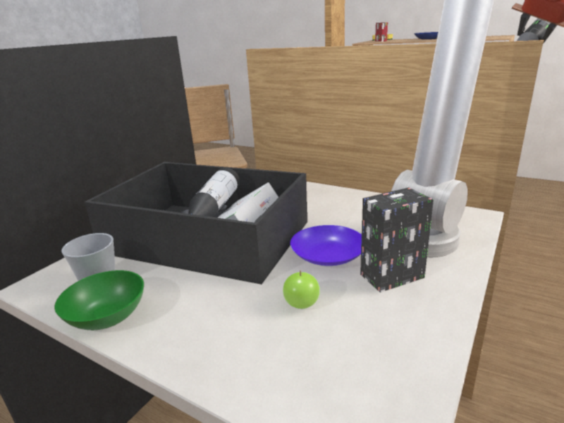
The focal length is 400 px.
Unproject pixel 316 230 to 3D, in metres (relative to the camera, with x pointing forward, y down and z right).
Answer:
(0.845, 0.041, 0.072)

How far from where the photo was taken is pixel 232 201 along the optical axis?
0.984 m

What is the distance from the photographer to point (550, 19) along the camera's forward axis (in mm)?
886

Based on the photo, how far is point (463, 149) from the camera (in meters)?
1.042

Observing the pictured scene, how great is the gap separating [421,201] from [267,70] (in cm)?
78.8

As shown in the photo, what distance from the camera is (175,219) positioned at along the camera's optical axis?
731 mm

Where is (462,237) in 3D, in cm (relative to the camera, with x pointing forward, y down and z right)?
(83.1, 5.3, 37.2)

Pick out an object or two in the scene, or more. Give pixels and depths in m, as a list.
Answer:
- cup (93, 260): 0.691 m
- bowl (327, 244): 0.826 m
- bottle (214, 193): 0.823 m
- box (395, 237): 0.643 m

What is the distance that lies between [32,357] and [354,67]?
112.8 cm

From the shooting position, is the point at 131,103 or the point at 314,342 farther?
the point at 131,103

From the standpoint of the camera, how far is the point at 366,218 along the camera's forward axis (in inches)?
26.21

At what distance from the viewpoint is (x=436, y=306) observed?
639 mm

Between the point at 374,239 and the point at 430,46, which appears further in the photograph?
the point at 430,46

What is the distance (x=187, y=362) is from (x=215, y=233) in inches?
8.94

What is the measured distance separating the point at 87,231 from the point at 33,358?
339mm

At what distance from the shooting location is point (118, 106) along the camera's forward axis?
43.13 inches

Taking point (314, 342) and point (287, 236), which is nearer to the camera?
point (314, 342)

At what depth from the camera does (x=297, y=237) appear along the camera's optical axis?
818mm
